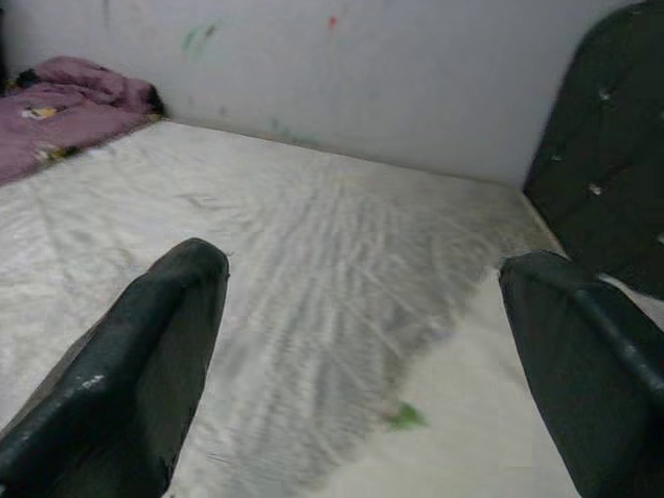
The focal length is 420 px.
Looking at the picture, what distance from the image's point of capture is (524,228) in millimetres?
1060

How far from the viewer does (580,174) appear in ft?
3.190

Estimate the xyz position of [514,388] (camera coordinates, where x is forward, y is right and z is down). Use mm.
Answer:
(395, 170, 130)

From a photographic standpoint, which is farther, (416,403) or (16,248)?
(16,248)

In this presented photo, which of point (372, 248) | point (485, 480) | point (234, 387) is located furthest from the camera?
point (372, 248)

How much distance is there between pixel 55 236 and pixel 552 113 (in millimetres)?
1251

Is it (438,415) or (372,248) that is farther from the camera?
(372,248)

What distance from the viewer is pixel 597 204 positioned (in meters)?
0.884

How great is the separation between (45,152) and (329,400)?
36.18 inches

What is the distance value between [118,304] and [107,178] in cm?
104.2

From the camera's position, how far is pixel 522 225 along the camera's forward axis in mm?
1077

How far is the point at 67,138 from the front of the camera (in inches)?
42.39

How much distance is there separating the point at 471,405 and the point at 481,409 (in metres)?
0.010

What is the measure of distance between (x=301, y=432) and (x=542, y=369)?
1.453ft

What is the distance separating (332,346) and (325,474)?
0.625 ft

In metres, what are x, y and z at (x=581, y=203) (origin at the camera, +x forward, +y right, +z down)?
(0.942, 0.556, -0.101)

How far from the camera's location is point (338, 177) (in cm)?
118.7

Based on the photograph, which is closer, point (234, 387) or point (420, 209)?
point (234, 387)

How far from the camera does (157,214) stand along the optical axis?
0.858 metres

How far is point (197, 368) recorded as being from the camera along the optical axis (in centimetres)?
8.4

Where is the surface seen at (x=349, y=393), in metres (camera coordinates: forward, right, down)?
(0.539, 0.022, 0.183)

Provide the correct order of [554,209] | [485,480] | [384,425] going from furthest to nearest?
[554,209]
[384,425]
[485,480]

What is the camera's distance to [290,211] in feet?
3.134
